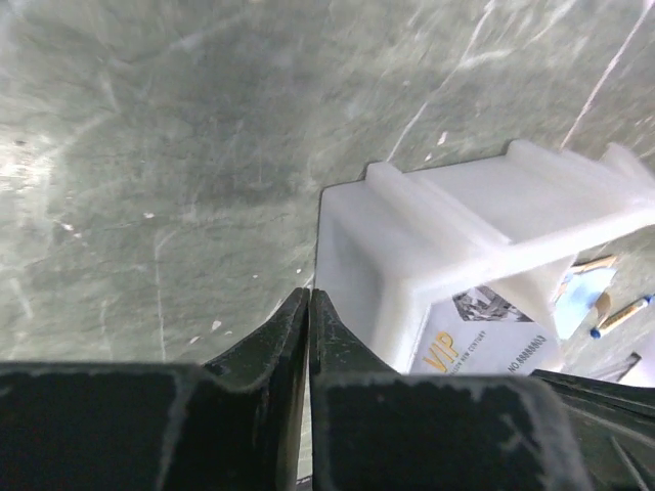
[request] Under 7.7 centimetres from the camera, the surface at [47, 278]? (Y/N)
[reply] N.
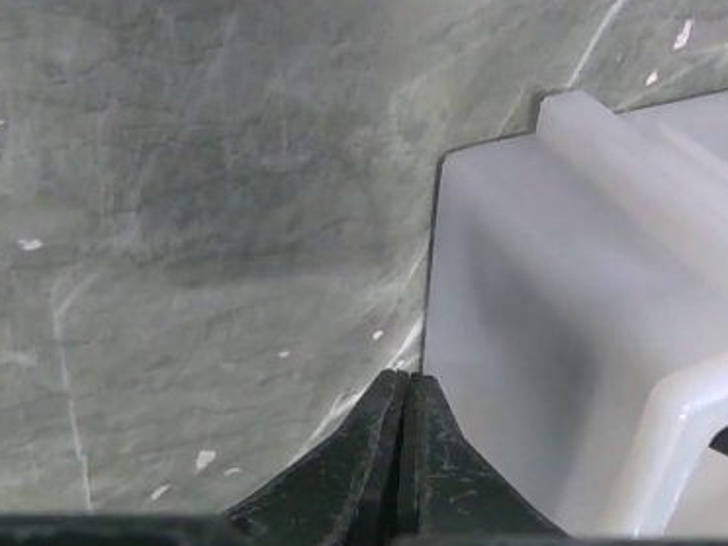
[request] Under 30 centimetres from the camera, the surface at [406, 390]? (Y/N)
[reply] Y.
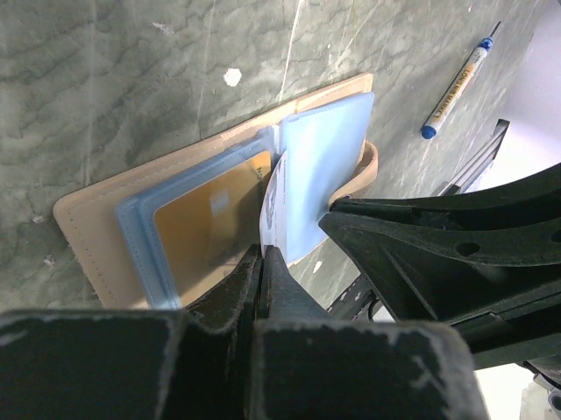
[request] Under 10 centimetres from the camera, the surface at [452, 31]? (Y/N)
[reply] N.
